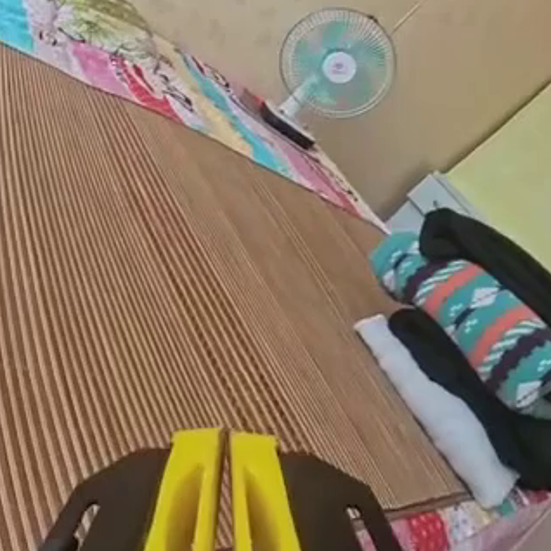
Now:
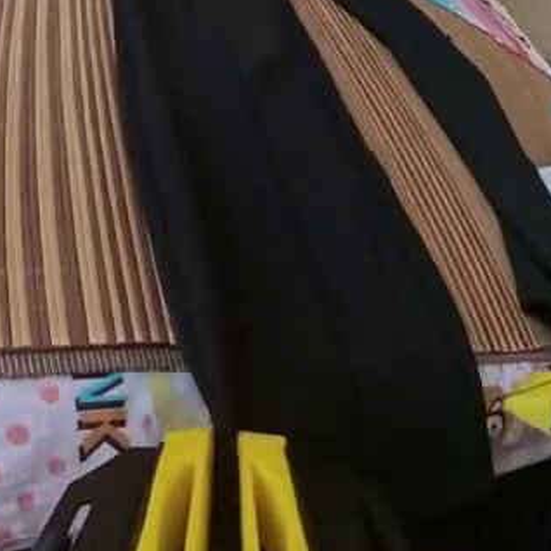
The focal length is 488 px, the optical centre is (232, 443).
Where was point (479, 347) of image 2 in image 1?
hidden
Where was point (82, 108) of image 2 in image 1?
out of view
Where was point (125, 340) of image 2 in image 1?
out of view
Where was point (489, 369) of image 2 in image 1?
out of view
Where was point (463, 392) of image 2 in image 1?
out of view
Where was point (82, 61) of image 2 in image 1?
out of view
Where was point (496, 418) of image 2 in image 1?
out of view
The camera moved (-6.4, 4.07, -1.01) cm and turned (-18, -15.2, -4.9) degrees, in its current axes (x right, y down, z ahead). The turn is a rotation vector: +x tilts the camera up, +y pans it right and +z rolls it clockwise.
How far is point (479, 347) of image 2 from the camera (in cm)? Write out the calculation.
In image 1: hidden, so can't triangulate
Estimated depth ~ 35.0 cm
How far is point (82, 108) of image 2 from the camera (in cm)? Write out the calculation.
In image 1: out of view, so can't triangulate
Estimated depth ~ 24.3 cm
